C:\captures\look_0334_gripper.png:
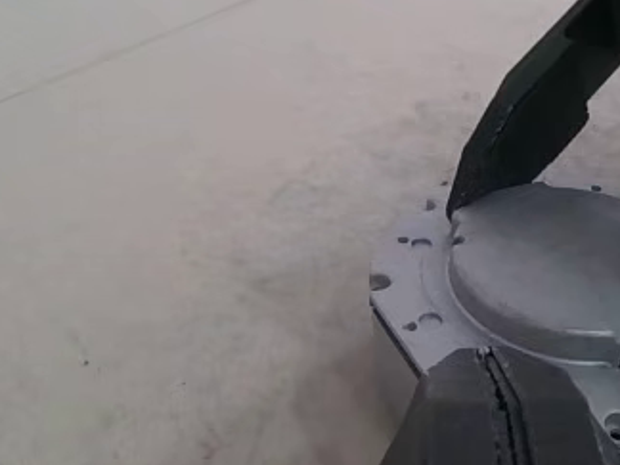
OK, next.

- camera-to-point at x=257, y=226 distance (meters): 0.252
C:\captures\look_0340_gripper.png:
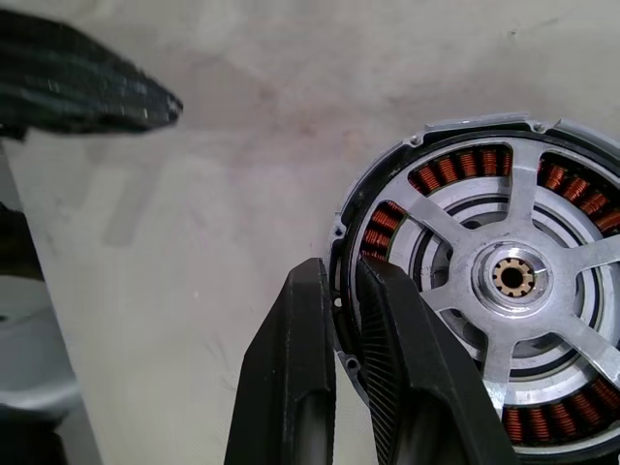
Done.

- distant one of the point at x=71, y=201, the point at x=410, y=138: point at x=71, y=201
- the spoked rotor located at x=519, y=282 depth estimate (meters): 0.092
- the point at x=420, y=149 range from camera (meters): 0.104
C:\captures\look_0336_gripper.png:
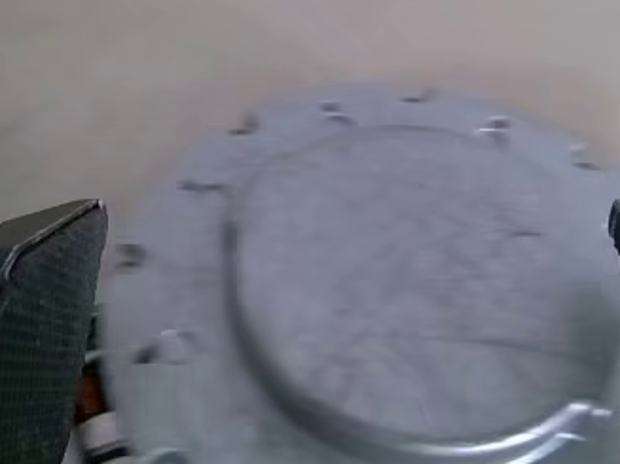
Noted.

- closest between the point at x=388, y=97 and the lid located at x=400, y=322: lid located at x=400, y=322
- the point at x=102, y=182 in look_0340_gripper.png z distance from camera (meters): 0.181
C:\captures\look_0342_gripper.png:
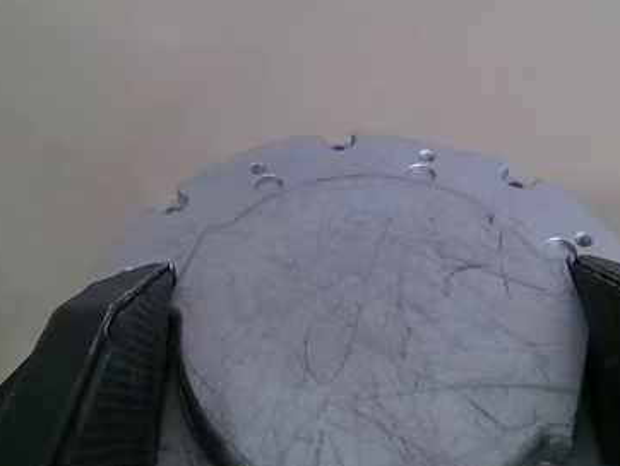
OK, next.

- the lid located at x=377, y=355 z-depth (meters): 0.091
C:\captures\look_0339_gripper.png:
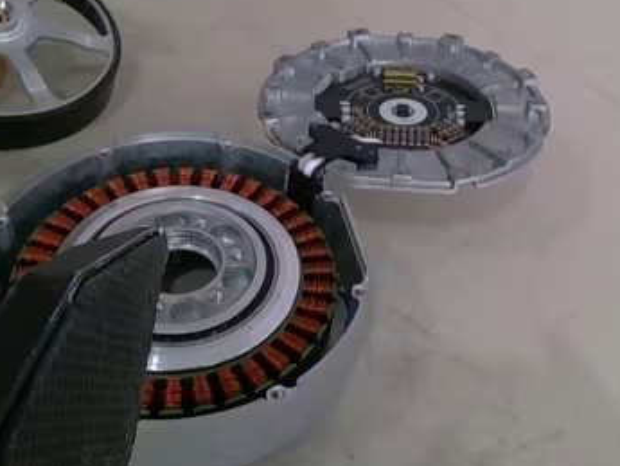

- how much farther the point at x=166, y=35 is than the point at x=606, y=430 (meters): 0.114
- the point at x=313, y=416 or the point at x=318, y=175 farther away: point at x=318, y=175
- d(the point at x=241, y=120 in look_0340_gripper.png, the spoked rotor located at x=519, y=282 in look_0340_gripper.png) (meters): 0.125
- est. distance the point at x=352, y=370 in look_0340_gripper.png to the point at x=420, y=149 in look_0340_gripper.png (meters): 0.061
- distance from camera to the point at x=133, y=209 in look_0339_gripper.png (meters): 0.188
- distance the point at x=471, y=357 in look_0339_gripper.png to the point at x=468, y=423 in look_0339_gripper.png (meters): 0.020
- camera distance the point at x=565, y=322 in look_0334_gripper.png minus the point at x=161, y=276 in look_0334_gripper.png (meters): -0.090
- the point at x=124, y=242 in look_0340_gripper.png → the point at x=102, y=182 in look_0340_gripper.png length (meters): 0.033
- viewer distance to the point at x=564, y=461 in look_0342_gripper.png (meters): 0.086
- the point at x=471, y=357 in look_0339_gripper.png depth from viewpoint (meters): 0.190
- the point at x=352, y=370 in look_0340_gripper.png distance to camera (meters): 0.093
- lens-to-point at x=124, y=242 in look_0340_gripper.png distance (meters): 0.173
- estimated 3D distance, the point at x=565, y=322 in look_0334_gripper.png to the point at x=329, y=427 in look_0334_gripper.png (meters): 0.063
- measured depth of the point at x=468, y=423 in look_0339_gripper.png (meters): 0.176
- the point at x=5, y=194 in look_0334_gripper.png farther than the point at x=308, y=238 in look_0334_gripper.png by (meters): 0.041
